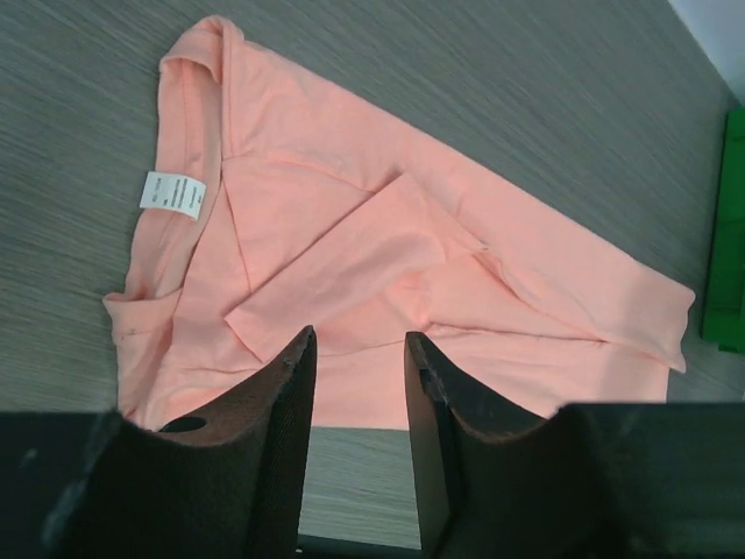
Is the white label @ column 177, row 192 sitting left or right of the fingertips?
left
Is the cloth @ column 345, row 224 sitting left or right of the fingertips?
left
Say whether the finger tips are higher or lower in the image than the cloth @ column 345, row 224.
lower
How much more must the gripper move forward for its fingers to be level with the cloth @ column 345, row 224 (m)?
0.174 metres
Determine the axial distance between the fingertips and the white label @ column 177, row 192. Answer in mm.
138 millimetres
